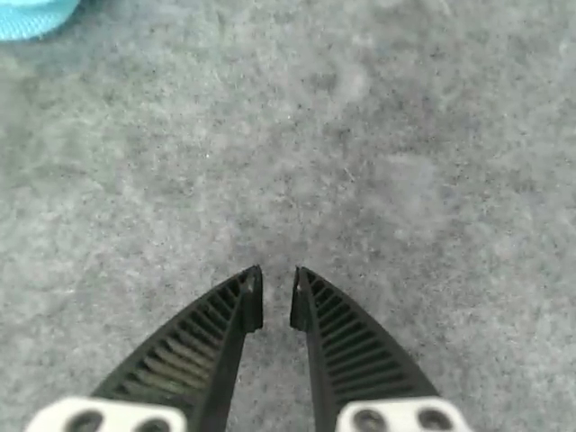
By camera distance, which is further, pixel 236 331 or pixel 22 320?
pixel 22 320

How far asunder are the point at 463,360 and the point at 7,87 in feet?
0.582

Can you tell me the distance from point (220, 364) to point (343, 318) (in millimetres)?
33

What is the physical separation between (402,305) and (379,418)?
0.070m

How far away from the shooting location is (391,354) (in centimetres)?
9.2

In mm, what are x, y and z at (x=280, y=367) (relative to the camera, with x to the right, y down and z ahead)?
(-5, 49, 132)

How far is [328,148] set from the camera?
5.58 inches

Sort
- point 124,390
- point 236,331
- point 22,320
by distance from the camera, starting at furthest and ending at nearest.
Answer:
point 22,320
point 236,331
point 124,390

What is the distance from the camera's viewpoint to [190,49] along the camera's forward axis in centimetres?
14.1

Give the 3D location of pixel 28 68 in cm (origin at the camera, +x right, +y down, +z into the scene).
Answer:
(-8.9, -4.9, 13.4)

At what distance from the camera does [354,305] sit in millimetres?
108

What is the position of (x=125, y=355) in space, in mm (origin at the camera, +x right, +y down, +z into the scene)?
(-54, 44, 129)

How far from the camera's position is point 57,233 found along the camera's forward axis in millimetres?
131

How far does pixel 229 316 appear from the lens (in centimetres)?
10.6

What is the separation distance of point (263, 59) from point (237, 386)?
11.0 centimetres

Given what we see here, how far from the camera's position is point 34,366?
12.6cm

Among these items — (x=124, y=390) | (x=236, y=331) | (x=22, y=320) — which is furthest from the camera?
(x=22, y=320)

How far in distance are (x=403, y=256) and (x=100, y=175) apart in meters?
0.105

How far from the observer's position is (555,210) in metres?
0.148

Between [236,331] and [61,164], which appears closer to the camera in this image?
[236,331]

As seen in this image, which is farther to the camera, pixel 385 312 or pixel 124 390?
pixel 385 312

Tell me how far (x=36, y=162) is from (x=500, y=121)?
16.1 centimetres

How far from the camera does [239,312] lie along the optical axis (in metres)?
0.108
